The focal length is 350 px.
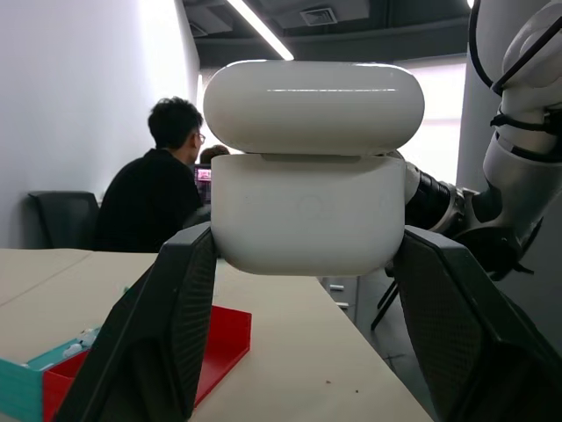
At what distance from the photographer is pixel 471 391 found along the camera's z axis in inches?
2.44

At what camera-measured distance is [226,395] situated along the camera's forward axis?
28.7cm

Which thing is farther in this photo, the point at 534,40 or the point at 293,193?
the point at 534,40

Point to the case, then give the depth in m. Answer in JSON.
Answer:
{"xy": [307, 211], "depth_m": 0.088}

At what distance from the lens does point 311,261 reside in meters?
0.089

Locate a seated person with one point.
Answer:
(154, 201)

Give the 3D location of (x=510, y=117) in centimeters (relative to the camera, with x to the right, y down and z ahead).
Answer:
(19.4, -8.0, 28.8)

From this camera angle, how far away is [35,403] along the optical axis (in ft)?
0.753

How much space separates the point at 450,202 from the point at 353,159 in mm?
293

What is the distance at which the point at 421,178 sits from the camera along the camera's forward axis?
0.336 meters

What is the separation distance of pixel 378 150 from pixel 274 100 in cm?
2.8

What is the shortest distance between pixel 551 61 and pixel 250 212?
0.905ft

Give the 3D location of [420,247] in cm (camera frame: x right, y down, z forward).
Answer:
(3.5, 0.9, 8.5)

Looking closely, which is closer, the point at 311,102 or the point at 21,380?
the point at 311,102

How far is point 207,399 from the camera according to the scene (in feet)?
0.916

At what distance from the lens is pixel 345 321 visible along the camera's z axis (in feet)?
1.526

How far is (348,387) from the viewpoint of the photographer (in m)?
0.317

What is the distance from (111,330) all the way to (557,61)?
316 mm
